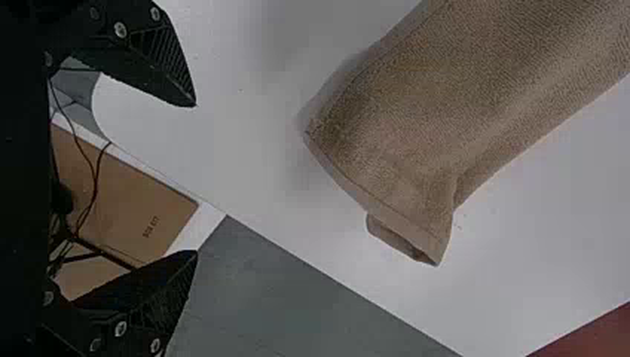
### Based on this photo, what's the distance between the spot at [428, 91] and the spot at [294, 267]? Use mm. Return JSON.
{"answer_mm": 1319}

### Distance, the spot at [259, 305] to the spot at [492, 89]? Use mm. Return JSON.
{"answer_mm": 1570}

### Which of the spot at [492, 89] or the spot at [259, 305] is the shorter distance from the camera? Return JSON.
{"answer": "spot at [492, 89]"}

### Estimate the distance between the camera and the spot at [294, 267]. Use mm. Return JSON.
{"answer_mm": 1456}

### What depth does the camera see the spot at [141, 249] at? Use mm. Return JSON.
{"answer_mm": 1188}

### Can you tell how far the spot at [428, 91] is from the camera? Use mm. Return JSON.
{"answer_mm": 238}

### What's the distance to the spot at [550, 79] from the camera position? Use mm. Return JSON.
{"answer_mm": 227}

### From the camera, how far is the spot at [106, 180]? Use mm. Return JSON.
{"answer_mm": 1050}

